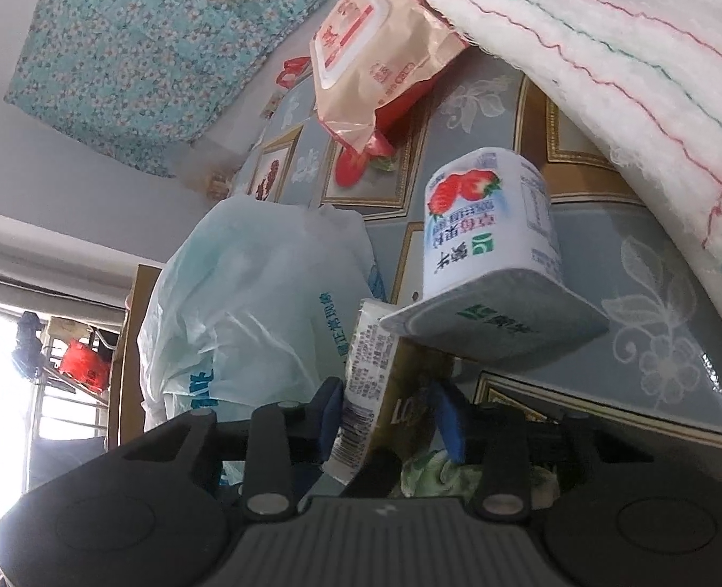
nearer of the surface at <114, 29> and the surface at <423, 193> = surface at <423, 193>
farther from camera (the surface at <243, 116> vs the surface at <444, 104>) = surface at <243, 116>
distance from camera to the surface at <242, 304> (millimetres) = 196
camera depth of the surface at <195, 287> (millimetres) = 212
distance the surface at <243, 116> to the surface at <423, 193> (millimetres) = 1818
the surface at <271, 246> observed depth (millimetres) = 210
